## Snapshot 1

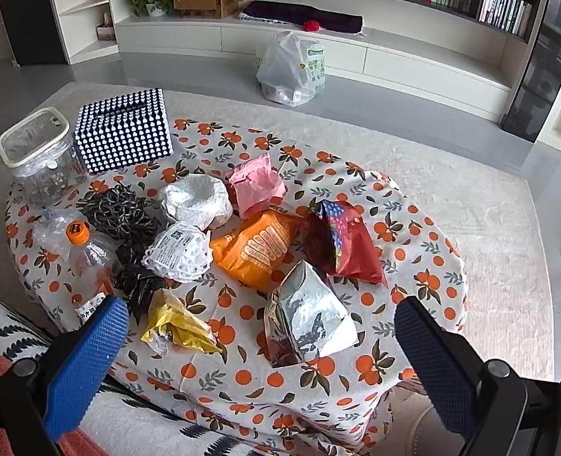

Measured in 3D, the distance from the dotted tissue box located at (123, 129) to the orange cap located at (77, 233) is 27 centimetres.
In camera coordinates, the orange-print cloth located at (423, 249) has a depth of 52 centimetres.
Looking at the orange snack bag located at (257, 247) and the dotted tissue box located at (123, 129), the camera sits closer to the orange snack bag.
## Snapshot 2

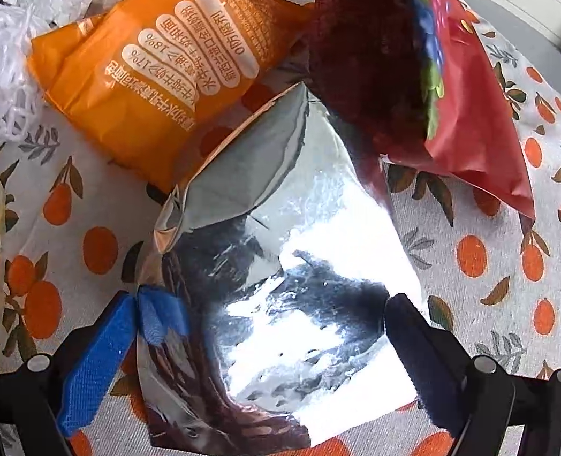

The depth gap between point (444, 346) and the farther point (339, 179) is 2 centimetres.
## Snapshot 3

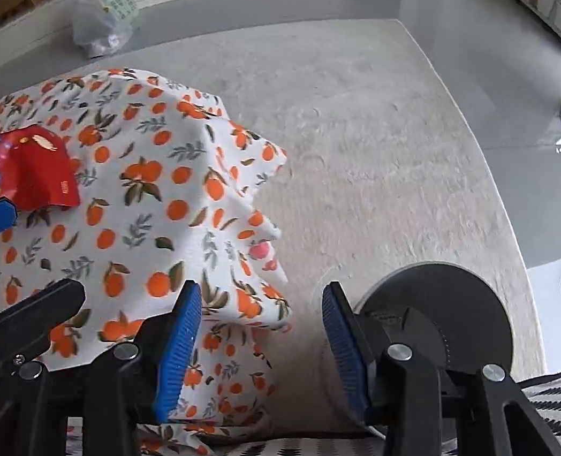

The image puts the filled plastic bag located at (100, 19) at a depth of 104 centimetres.
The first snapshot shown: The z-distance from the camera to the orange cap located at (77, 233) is 37 centimetres.
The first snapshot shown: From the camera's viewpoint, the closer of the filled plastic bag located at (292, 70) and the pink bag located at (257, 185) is the pink bag.
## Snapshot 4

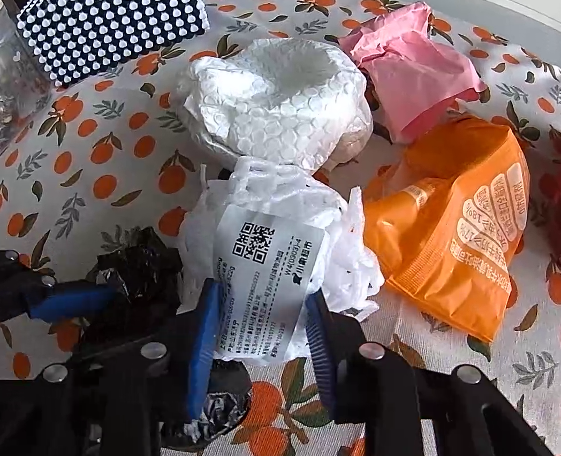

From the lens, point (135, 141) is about 24 centimetres away.
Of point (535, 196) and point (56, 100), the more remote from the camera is point (56, 100).
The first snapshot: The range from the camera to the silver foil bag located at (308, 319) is 41 centimetres.
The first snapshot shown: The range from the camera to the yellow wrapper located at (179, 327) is 39 centimetres.
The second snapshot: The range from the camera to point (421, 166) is 11 centimetres.
